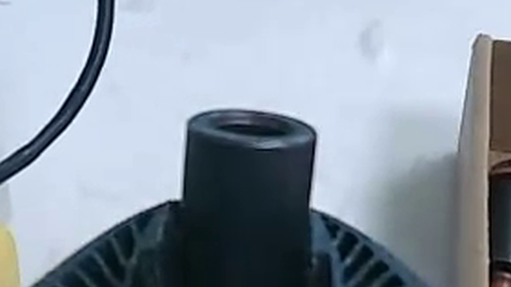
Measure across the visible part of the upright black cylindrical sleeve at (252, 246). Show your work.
Real size ≈ 2.1 cm
Edge pixels: (177, 241), (311, 250)
Size in the image = sqrt((311 - 177)^2 + (250 - 241)^2) = 134 px
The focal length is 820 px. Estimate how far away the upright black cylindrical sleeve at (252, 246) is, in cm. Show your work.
Distance from the camera = focal length * real size / size in the image = 820 * 2.1 / 134 = 12.9 cm
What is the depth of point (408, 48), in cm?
34.4
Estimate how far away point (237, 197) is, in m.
0.119
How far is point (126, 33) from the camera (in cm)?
36.2
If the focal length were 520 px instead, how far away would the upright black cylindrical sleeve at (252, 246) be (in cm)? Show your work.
Distance from the camera = focal length * real size / size in the image = 520 * 2.1 / 134 = 8.1 cm
